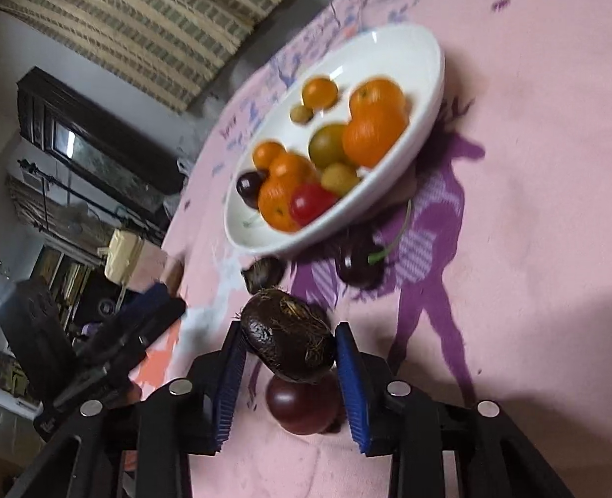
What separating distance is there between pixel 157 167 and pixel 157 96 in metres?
0.480

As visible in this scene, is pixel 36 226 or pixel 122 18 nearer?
pixel 122 18

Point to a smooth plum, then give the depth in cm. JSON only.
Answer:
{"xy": [301, 407], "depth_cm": 12.9}

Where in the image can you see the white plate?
(432, 74)

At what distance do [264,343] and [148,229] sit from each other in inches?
91.13

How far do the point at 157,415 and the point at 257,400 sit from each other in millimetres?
150

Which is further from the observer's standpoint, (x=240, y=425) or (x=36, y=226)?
(x=36, y=226)

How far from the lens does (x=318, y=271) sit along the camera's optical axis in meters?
0.211

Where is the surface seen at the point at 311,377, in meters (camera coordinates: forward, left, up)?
(0.106, -0.002, -0.047)

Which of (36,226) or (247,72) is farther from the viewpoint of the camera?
(36,226)

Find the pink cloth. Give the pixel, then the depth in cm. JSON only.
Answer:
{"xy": [536, 164], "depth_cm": 11.6}

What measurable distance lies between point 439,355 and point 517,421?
0.161 feet

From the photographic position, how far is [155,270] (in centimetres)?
41.6

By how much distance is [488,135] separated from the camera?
5.73 inches

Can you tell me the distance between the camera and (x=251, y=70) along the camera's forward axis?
3.688 ft

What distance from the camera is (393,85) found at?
0.614 ft

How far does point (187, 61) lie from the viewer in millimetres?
1037

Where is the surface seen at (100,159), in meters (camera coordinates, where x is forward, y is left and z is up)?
(1.448, 1.199, 0.537)

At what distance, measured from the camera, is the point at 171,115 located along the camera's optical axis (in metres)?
1.404

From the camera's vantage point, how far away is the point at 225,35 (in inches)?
32.08
